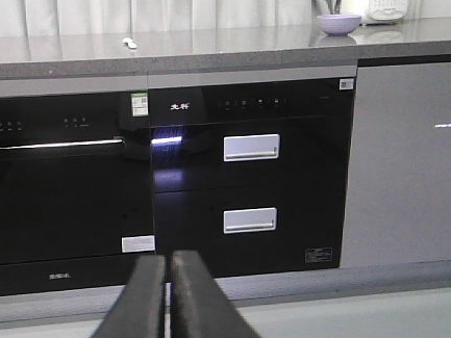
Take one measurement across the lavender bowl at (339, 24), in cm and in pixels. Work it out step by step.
Physical size ≈ 11.7 cm
Edge pixels: (318, 24), (358, 24)
Apparent size = 358 - 318 = 40 px
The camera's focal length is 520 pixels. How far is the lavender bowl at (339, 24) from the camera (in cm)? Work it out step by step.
Depth = focal length * physical size / apparent size = 520 * 11.7 / 40 = 152.1 cm
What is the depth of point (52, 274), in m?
1.592
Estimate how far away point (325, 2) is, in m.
2.014
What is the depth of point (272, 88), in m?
1.460
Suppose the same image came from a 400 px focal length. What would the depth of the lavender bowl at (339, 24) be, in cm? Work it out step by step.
Depth = focal length * physical size / apparent size = 400 * 11.7 / 40 = 117.0 cm
